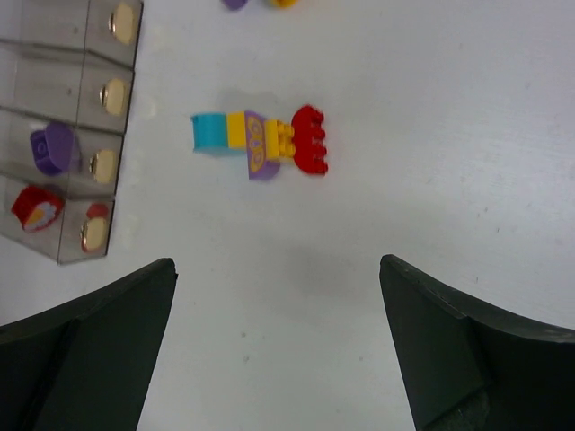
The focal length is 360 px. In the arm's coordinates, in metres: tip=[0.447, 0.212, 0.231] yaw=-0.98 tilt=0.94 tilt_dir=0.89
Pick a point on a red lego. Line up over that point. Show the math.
Red lego: pixel (306, 121)
Where the gripper would land: (364, 239)
Offset right in the picture: about -0.043 m
Offset up in the picture: about 0.106 m
Picture right, in the arm's axes = (cos(yaw), sin(yaw)) = (cos(-0.98), sin(-0.98)) = (0.557, -0.830)
Picture up, in the arm's axes = (-sin(yaw), cos(yaw)) = (0.830, 0.557)
Move = offset right * picture right + offset up * picture up = -0.043 * (0.557, -0.830) + 0.106 * (0.830, 0.557) = (0.064, 0.095) m
New position = tip + move = (0.447, 0.212) + (0.064, 0.095) = (0.511, 0.307) m
Length of the move = sqrt(0.064^2 + 0.095^2) = 0.115 m
Already lined up (within 0.02 m)? 0.115 >= 0.02, so no
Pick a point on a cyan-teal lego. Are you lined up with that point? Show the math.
Cyan-teal lego: pixel (210, 126)
Where the gripper would land: (364, 239)
Offset right in the picture: about -0.127 m
Offset up in the picture: about 0.105 m
Picture right, in the arm's axes = (cos(yaw), sin(yaw)) = (cos(-0.98), sin(-0.98)) = (0.557, -0.830)
Picture up, in the arm's axes = (-sin(yaw), cos(yaw)) = (0.830, 0.557)
Move = offset right * picture right + offset up * picture up = -0.127 * (0.557, -0.830) + 0.105 * (0.830, 0.557) = (0.016, 0.164) m
New position = tip + move = (0.447, 0.212) + (0.016, 0.164) = (0.463, 0.376) m
Length of the move = sqrt(0.016^2 + 0.164^2) = 0.165 m
Lined up (within 0.02 m)? 0.165 >= 0.02, so no
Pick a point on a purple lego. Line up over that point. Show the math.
Purple lego: pixel (55, 145)
Where the gripper would land: (364, 239)
Offset right in the picture: about -0.371 m
Offset up in the picture: about 0.114 m
Picture right, in the arm's axes = (cos(yaw), sin(yaw)) = (cos(-0.98), sin(-0.98)) = (0.557, -0.830)
Picture up, in the arm's axes = (-sin(yaw), cos(yaw)) = (0.830, 0.557)
Move = offset right * picture right + offset up * picture up = -0.371 * (0.557, -0.830) + 0.114 * (0.830, 0.557) = (-0.112, 0.371) m
New position = tip + move = (0.447, 0.212) + (-0.112, 0.371) = (0.335, 0.583) m
Length of the move = sqrt((-0.112)^2 + 0.371^2) = 0.388 m
Already lined up (within 0.02 m)? 0.388 >= 0.02, so no
